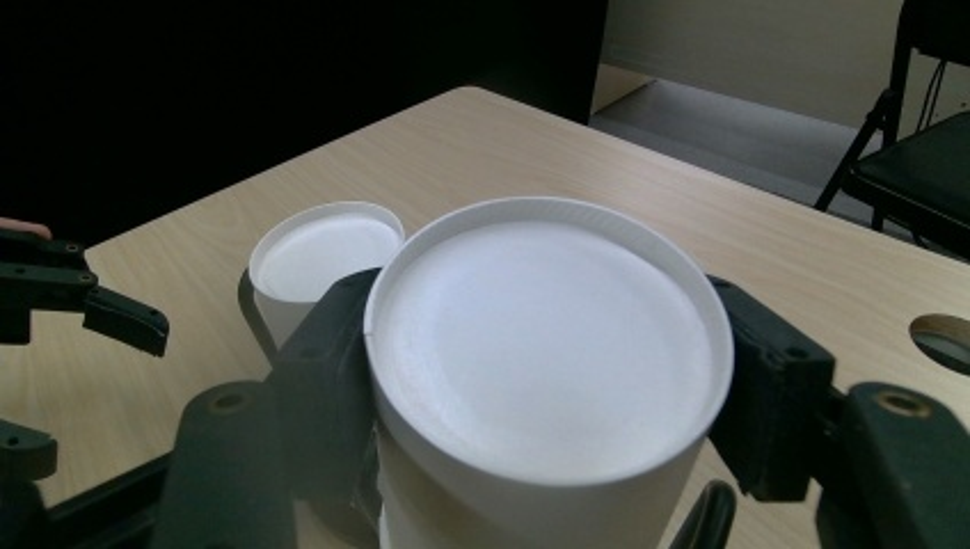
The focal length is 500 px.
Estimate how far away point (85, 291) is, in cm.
23.0
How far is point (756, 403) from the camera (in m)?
0.074
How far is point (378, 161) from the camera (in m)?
0.524
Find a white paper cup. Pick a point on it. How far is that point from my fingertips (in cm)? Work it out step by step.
Where the fingertips would meet: at (523, 303), depth: about 11.2 cm
White paper cup: at (342, 239), depth: about 17.9 cm
Ahead = object depth - fingertip depth = 17.9 - 11.2 = 6.7 cm
Right of the fingertips: about -6.0 cm
Down from the fingertips: about -1.9 cm
Distance = sqrt(ahead^2 + right^2 + down^2) = sqrt(6.7^2 + (-6.0)^2 + (-1.9)^2) = 9.2 cm
